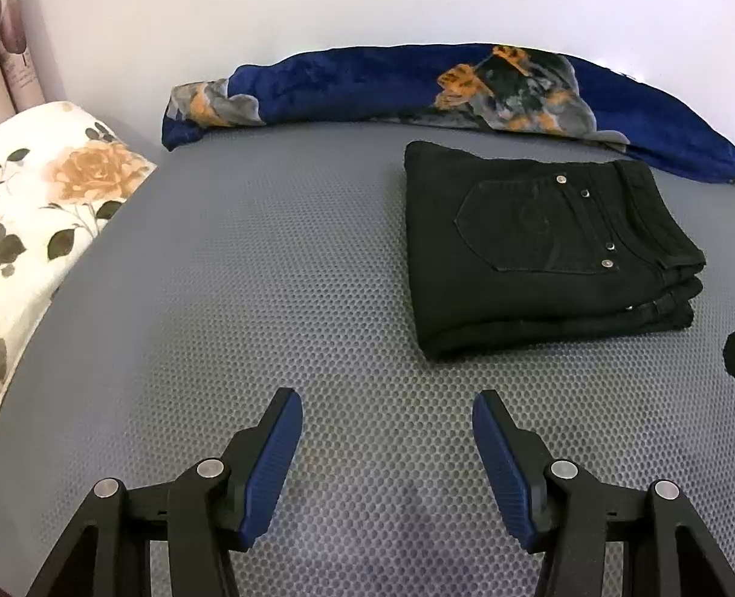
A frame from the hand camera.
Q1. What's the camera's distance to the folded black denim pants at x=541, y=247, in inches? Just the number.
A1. 11.0

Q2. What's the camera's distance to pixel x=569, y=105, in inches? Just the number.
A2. 15.6

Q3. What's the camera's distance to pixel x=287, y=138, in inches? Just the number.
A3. 19.0

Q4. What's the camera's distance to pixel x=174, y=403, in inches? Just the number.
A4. 9.5

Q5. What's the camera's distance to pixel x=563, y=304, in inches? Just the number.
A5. 9.3

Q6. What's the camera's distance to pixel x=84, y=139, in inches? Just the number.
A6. 17.7

